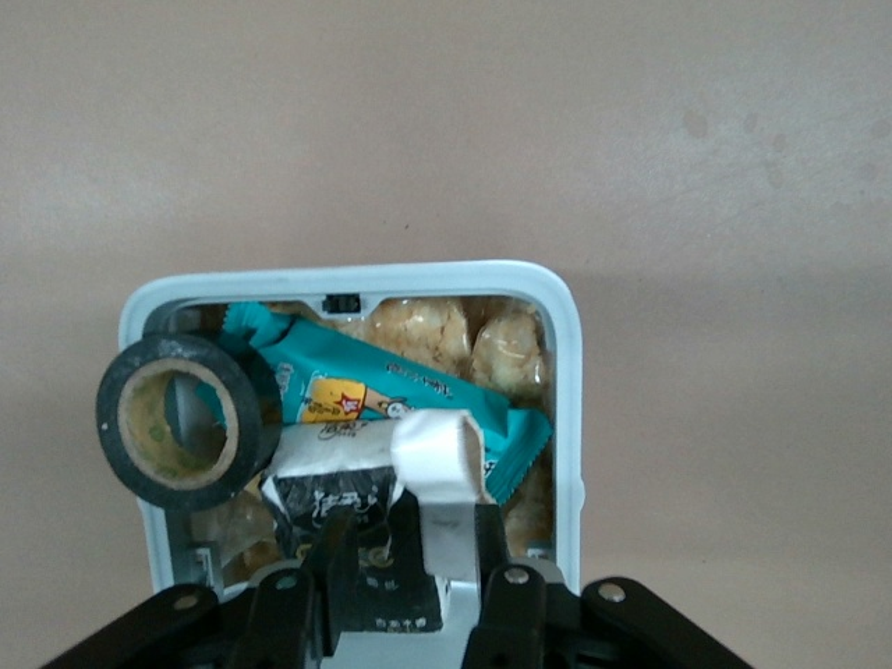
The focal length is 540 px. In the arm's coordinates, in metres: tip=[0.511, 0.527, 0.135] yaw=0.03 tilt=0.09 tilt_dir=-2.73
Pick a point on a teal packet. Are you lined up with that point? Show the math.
Teal packet: at (336, 377)
Where the gripper would land: (415, 526)
Offset right in the image: about -0.029 m
Offset up in the image: about 0.043 m
Image right, in the arm's axes = (cos(yaw), sin(yaw)) = (cos(0.03), sin(0.03)) = (1.000, 0.030)
Image up, in the arm's axes = (-sin(yaw), cos(yaw)) = (-0.030, 1.000)
Move = offset right * image right + offset up * image up = -0.029 * (1.000, 0.030) + 0.043 * (-0.030, 1.000) = (-0.030, 0.042) m
Target = tip + move = (0.511, 0.527) + (-0.030, 0.042) = (0.481, 0.569) m
Length of the move = sqrt((-0.030)^2 + 0.042^2) = 0.052 m
Lined up (within 0.02 m)? 0.052 >= 0.02, so no
